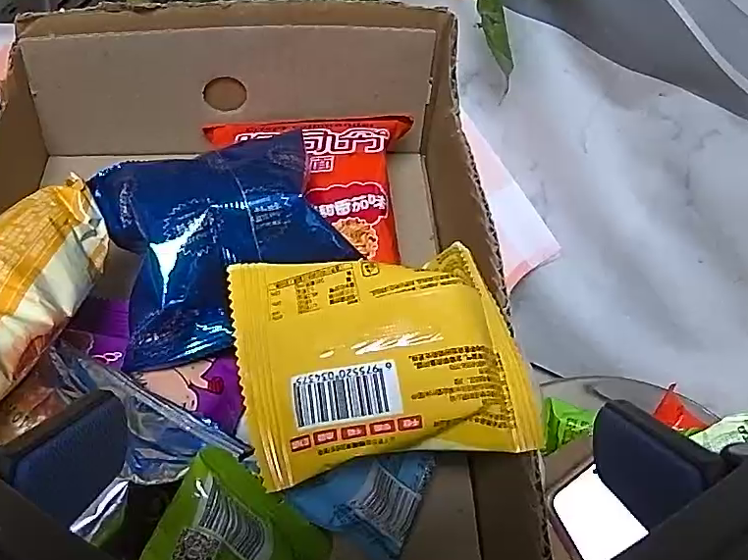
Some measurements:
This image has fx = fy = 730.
[request] What's the actual width across the small yellow packet seen at 356,356 (cm)?
[reply] 7.8 centimeters
[request] Is the blue foil snack bag seen at 203,214 nearer the camera than the cardboard box, or is it the reverse?
[reply] the blue foil snack bag
